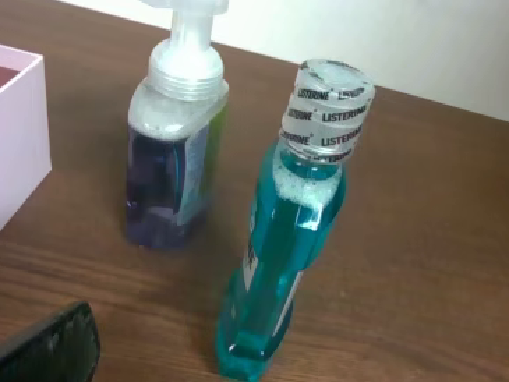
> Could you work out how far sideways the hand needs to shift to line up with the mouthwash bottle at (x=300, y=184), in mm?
left 6 millimeters
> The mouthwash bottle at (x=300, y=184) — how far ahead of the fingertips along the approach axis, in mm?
around 87 millimeters
